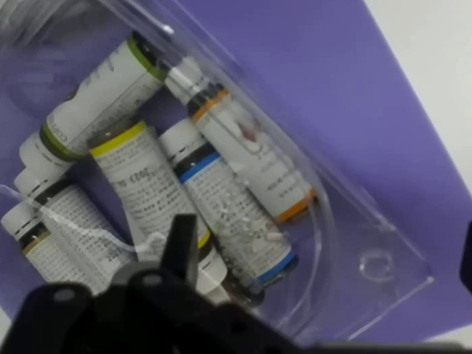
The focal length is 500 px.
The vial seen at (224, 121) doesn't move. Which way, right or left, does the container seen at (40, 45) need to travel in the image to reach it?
Right
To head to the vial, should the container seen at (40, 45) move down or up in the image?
Down
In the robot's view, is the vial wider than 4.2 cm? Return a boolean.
False
